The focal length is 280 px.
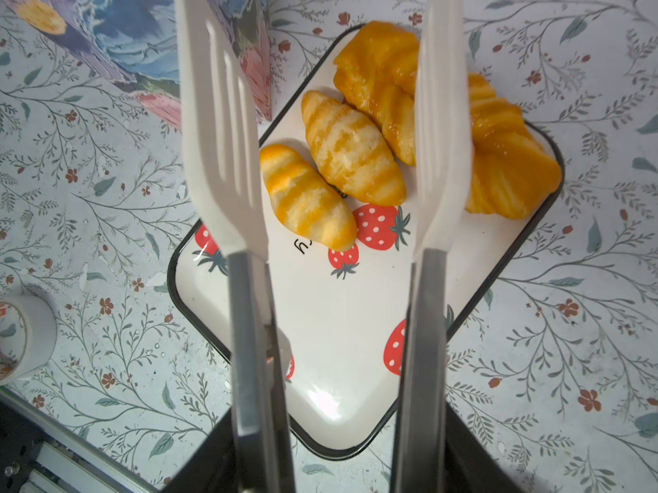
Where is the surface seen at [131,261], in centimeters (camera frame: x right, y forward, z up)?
(-23.2, 33.7, -1.7)

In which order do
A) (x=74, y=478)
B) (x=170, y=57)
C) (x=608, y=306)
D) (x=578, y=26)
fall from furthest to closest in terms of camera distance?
(x=74, y=478)
(x=578, y=26)
(x=608, y=306)
(x=170, y=57)

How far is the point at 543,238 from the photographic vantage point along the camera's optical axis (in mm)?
256

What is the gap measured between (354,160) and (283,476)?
0.225 m

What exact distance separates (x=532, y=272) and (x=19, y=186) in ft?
2.026

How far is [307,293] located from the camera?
0.291 m

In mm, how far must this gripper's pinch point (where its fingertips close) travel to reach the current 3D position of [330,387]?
200

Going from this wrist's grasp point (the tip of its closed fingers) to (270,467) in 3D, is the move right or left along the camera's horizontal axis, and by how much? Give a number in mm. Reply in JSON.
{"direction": "left", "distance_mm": 17}

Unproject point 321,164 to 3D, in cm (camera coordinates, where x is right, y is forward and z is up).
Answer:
(-0.6, 26.6, 7.4)

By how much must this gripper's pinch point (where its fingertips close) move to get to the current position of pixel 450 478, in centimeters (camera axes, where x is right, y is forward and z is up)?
(2.1, -3.7, 0.2)

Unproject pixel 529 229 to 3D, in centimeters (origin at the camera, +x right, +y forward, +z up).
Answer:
(18.4, 24.4, 1.4)

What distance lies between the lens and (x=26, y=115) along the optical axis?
38.6 centimetres

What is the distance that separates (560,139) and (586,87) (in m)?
0.056

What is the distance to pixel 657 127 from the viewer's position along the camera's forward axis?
0.806 ft

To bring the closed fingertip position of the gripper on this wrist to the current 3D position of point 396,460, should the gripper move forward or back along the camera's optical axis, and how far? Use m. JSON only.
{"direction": "back", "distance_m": 0.039}

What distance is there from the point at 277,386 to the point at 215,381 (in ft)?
0.919

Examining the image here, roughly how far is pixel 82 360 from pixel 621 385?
21.84 inches

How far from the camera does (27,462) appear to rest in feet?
1.083

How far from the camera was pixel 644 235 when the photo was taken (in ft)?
0.789

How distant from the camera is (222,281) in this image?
308 millimetres

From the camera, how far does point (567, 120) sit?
261mm

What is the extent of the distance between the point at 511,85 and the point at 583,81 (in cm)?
6.7

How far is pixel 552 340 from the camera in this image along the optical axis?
0.248 m

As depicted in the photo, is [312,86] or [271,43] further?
[271,43]

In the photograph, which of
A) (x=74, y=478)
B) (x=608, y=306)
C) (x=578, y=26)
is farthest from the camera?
(x=74, y=478)

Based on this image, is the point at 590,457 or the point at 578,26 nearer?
the point at 590,457

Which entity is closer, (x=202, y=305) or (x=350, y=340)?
(x=350, y=340)
